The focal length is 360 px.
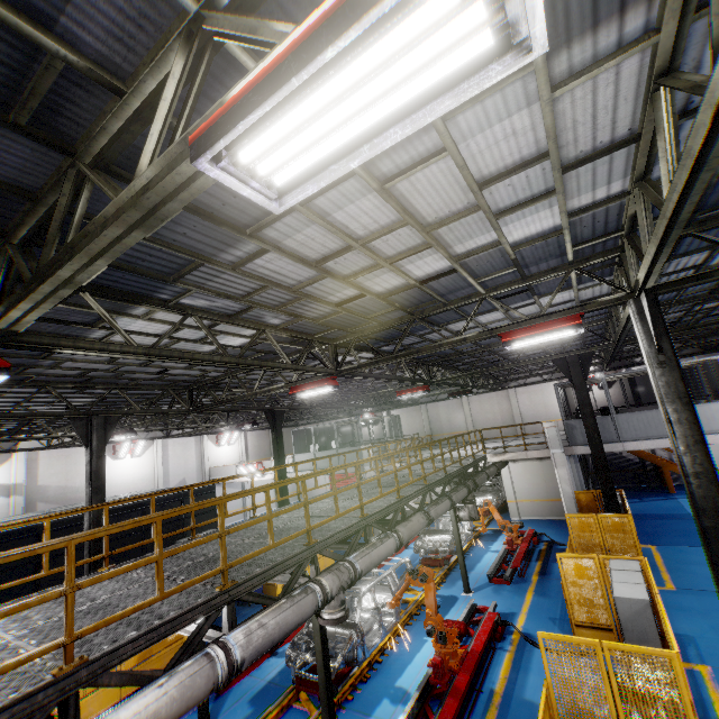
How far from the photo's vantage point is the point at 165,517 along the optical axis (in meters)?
5.04

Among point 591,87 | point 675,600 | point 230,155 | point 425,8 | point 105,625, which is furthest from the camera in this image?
point 675,600

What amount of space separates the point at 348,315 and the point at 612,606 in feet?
32.6

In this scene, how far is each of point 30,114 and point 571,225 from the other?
7162mm

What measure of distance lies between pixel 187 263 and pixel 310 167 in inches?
173

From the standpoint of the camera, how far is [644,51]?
3.24 m

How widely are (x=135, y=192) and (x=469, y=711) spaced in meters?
11.0

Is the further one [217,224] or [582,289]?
[582,289]

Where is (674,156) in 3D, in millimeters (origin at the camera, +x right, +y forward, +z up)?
(3239, 3695, 2084)

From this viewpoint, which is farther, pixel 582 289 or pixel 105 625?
pixel 582 289

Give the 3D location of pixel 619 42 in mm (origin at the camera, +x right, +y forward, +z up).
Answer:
(2261, 3125, 2759)

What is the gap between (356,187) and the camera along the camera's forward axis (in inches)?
176

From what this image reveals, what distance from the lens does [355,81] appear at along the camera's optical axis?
61.9 inches

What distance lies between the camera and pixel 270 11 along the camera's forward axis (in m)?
2.54

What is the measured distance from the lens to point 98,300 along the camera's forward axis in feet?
21.1

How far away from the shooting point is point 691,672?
8000 millimetres

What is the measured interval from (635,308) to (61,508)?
27543mm

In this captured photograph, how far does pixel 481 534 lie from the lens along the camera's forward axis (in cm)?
1941

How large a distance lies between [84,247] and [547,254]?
7.56 meters

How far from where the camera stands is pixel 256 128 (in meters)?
1.78

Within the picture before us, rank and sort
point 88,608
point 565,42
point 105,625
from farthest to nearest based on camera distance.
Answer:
point 88,608 > point 105,625 > point 565,42

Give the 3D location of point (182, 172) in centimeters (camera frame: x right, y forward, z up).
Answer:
(-115, 233, 121)

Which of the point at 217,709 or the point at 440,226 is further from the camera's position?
the point at 217,709
